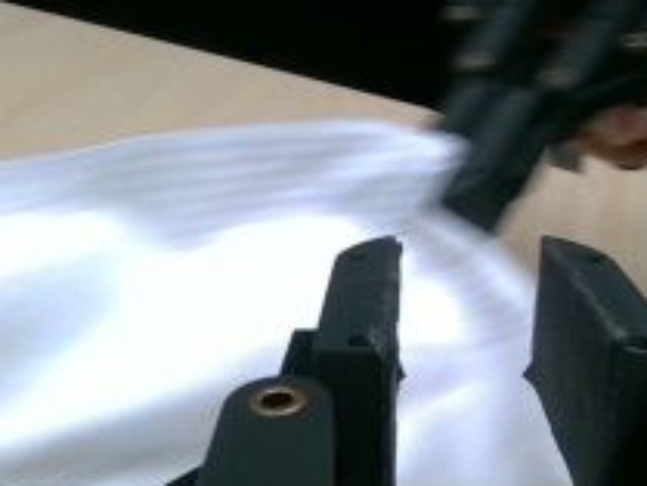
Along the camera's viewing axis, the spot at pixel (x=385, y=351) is 0.076 metres out.
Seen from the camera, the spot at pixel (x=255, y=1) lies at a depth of 1.043 metres.
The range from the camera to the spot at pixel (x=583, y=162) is 0.451 metres.
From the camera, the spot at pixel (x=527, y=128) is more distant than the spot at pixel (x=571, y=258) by 0.072 metres.
